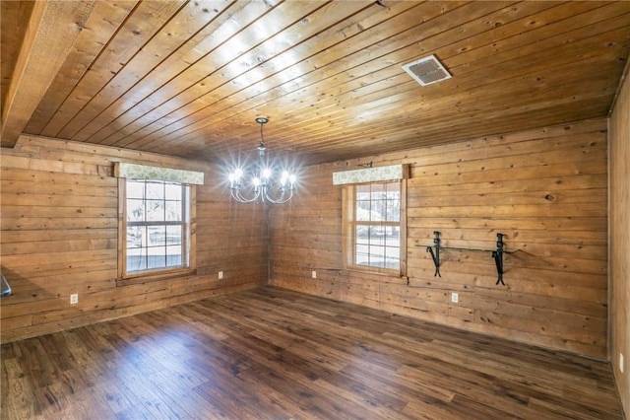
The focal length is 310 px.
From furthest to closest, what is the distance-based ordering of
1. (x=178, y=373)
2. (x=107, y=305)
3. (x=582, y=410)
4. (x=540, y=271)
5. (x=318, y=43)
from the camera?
1. (x=107, y=305)
2. (x=540, y=271)
3. (x=178, y=373)
4. (x=582, y=410)
5. (x=318, y=43)

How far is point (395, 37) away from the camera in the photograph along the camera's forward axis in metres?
1.67

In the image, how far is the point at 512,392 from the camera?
8.09ft

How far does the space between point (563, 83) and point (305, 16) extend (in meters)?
2.00

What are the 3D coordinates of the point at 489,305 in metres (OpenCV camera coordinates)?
(2.07, 1.13, 3.68)

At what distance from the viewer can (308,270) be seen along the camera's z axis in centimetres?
563

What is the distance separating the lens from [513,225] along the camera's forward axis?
354 cm

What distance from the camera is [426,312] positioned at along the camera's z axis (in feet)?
13.7

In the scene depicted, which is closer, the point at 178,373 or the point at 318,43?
the point at 318,43

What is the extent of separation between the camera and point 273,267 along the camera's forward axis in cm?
624

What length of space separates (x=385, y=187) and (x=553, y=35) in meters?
3.16

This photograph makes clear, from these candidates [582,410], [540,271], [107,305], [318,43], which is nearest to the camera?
[318,43]

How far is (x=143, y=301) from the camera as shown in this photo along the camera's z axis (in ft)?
14.8

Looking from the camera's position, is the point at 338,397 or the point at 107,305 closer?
the point at 338,397

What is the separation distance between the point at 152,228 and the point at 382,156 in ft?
12.0

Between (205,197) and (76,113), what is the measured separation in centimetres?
253

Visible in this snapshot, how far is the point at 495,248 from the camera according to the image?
144 inches

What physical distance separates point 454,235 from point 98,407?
392 cm

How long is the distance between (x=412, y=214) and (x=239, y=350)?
280 cm

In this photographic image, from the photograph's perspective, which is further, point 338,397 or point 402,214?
point 402,214

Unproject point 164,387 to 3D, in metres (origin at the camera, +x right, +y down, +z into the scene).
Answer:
(-1.22, 1.44, 2.51)

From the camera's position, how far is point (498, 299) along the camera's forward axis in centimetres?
362

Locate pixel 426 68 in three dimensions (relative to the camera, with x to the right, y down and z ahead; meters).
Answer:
(0.72, -0.91, 2.00)
